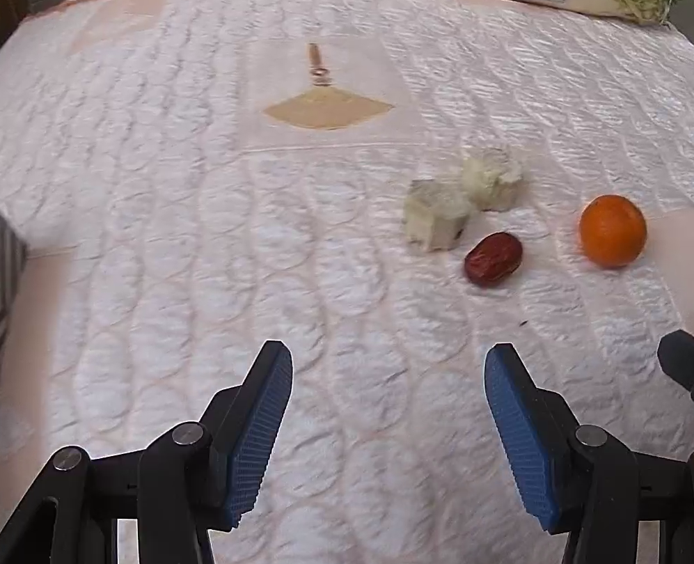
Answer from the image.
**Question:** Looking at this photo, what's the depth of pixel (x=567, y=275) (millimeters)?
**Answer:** 179 mm.

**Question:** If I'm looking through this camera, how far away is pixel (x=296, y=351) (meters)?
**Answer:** 0.165 m.

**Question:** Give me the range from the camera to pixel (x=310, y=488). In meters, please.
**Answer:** 0.139 m.

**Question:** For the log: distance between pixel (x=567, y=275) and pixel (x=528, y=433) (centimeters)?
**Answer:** 12.5 cm.

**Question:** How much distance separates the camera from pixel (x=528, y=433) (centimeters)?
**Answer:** 7.7 cm.

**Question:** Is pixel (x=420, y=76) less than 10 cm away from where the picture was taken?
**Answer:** Nope.

